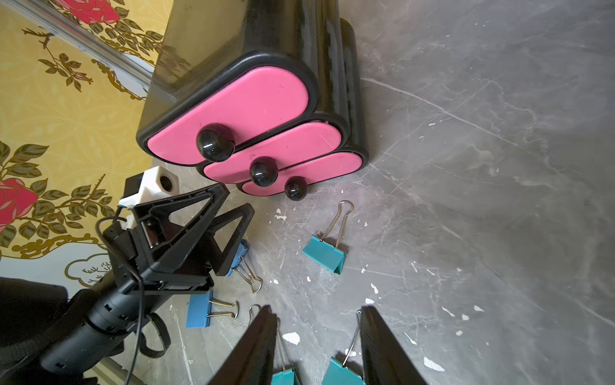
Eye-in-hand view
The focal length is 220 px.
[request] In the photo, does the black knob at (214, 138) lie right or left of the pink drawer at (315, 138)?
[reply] left
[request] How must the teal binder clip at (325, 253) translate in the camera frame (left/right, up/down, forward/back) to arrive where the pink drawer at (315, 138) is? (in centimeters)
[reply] 1.3 left, 11.6 up and 5.9 back
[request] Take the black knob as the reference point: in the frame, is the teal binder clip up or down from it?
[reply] down
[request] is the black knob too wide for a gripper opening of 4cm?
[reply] no
